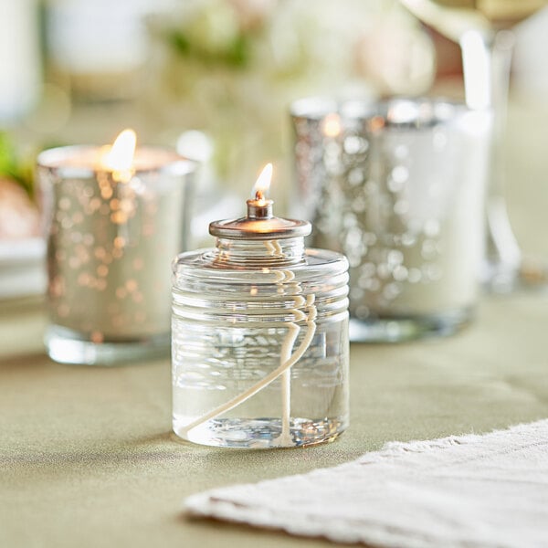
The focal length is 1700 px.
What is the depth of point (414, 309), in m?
0.61
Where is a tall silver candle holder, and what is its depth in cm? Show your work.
Location: (397, 206)
Opposite edges: (368, 104), (432, 332)
Size in the image = √((432 − 368)² + (332 − 104)²) = 237 px
Real size ≈ 8.4 cm
Distance from the camera = focal length × real size / size in the image = 1700 × 8.4 / 237 = 60.3 cm
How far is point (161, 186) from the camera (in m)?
0.58
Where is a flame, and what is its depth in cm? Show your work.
Location: (121, 156)
Opposite edges: (115, 180), (127, 130)
Size in the image = √((127 − 115)² + (180 − 130)²) = 51 px
Real size ≈ 1.8 cm
Distance from the camera = focal length × real size / size in the image = 1700 × 1.8 / 51 = 60.0 cm
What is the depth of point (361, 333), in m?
0.61
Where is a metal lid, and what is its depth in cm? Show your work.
Location: (259, 224)
Opposite edges: (209, 225), (310, 225)
Size in the image = 310 − 209 = 101 px
Real size ≈ 2.9 cm
Distance from the camera = focal length × real size / size in the image = 1700 × 2.9 / 101 = 48.8 cm
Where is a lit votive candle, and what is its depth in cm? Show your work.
Location: (112, 247)
Opposite edges: (101, 362), (123, 131)
Size in the image = √((123 − 101)² + (362 − 131)²) = 232 px
Real size ≈ 7.9 cm
Distance from the camera = focal length × real size / size in the image = 1700 × 7.9 / 232 = 57.9 cm
